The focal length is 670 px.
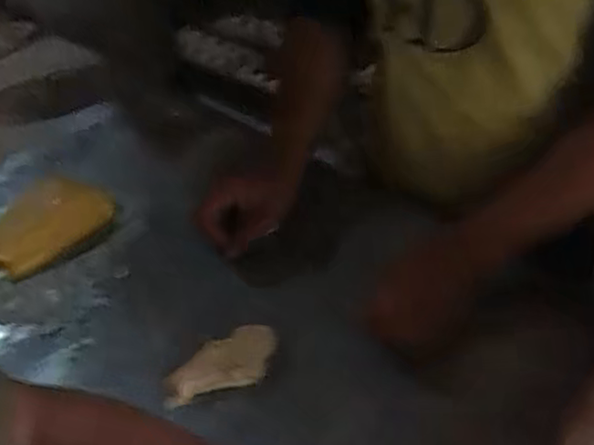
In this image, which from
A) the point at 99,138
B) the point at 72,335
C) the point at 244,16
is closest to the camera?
the point at 72,335

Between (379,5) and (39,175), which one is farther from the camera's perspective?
(39,175)

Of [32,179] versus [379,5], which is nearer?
[379,5]

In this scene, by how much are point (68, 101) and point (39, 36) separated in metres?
0.312

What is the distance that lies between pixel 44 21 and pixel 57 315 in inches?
37.44

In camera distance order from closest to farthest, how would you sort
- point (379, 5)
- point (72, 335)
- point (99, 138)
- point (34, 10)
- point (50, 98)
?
point (72, 335) < point (379, 5) < point (99, 138) < point (50, 98) < point (34, 10)

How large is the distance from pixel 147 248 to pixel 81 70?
0.740 metres

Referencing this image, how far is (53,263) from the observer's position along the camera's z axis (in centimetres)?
81.4

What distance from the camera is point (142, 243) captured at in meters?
0.787

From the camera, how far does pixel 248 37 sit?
2.587 meters

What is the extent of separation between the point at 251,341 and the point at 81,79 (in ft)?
2.830

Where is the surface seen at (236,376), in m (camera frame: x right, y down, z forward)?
(-0.057, 0.145, 0.638)

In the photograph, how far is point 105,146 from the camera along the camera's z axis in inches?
41.50

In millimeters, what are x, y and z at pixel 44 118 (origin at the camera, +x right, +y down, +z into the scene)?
(-449, -186, 1218)

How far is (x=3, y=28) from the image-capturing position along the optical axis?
5.007 ft

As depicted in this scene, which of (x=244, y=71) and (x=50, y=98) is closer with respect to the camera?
(x=50, y=98)

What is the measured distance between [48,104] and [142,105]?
19.9cm

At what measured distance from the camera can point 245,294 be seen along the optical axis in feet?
2.326

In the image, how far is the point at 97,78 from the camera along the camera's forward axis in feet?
4.452

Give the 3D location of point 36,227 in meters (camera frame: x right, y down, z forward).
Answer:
(-0.333, 0.006, 0.877)

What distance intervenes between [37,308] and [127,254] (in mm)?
116

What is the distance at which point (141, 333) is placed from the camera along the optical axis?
2.319 feet

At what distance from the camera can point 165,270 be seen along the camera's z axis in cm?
75.1
